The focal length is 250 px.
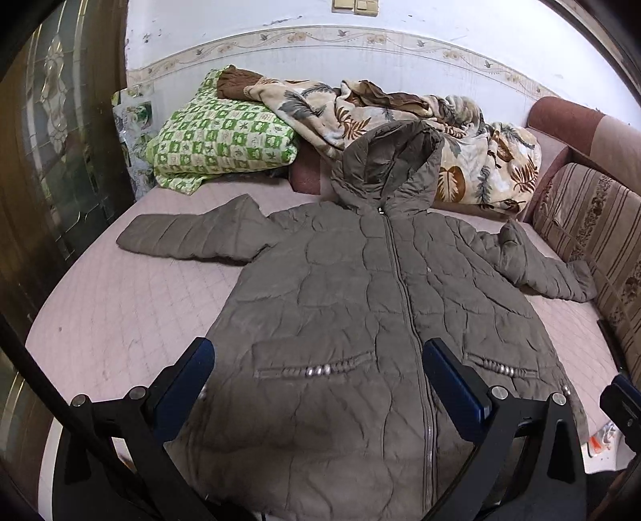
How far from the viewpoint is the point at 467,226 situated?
1.673 feet

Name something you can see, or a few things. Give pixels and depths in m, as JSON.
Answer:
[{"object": "leaf-print blanket", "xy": [473, 160], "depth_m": 0.579}, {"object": "sofa bed", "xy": [112, 321], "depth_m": 0.303}, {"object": "hooded quilted jacket", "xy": [361, 305], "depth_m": 0.332}]

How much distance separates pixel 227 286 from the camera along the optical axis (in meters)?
0.386

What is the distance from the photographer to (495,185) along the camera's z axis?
0.579 meters

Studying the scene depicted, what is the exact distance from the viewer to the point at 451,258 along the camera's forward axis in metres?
0.427

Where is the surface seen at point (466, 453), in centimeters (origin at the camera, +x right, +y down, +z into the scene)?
(15.1, 19.1, 16.5)

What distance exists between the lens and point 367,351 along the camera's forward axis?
0.271 m

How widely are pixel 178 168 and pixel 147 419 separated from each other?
777mm

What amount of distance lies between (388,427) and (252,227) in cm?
36.5

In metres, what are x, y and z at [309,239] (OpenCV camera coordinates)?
(-0.019, -0.052, 0.452)

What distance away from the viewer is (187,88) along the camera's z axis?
747 mm

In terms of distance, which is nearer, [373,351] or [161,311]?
[373,351]

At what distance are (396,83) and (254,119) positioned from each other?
562 millimetres

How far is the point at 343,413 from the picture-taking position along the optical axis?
0.213 metres

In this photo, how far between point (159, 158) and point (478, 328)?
908 millimetres

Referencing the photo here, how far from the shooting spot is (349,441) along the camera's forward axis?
19.1cm

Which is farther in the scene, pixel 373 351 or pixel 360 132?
pixel 360 132
